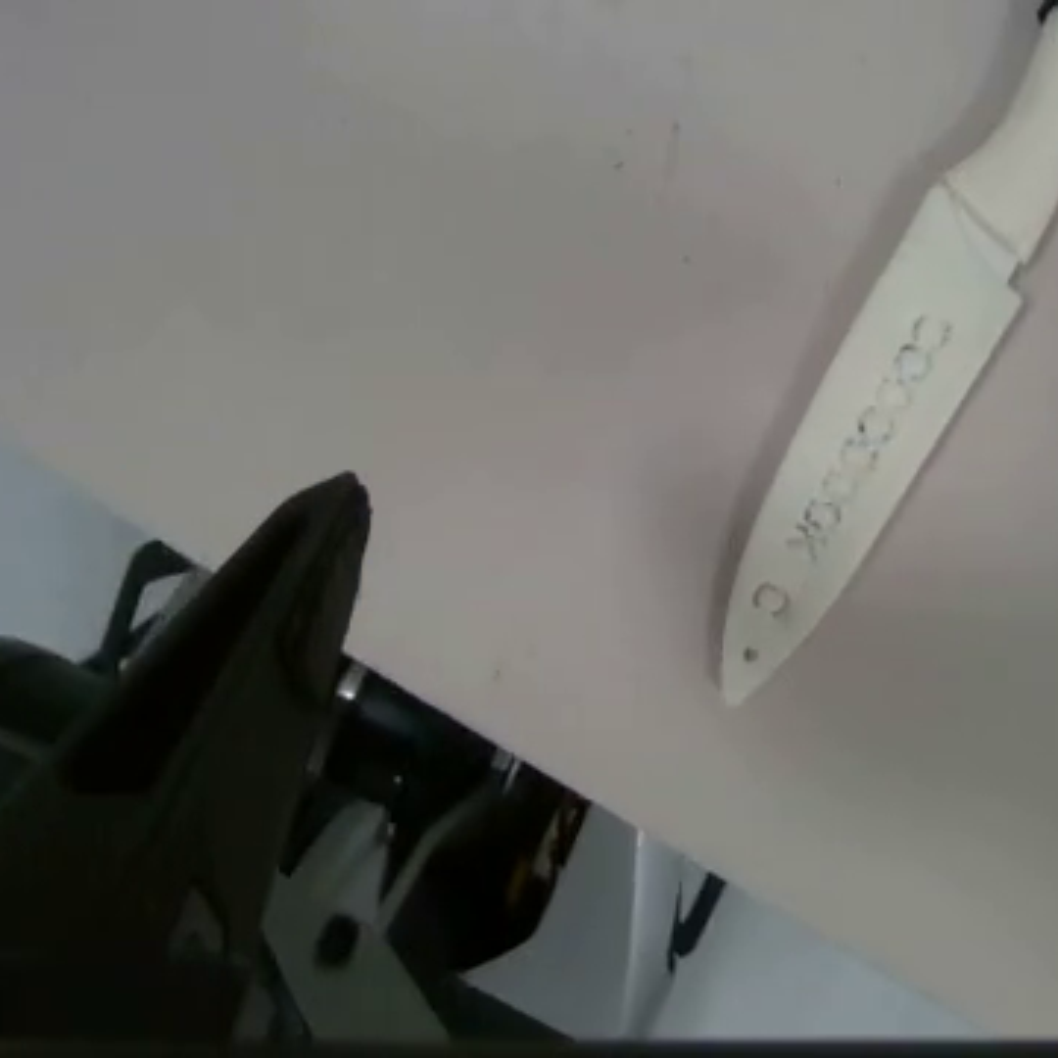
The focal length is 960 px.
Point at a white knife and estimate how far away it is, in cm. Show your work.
Pixel: (930, 324)
Endpoints: (868, 302), (980, 367)
Span in pixels = sqrt((980 - 868)^2 + (367 - 302)^2) = 129 px
Physical span: about 2.5 cm
Distance = focal length * physical span / span in pixels = 960 * 2.5 / 129 = 18.6 cm
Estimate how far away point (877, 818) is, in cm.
21.1
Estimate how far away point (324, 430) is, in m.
0.204
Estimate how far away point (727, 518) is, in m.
0.201
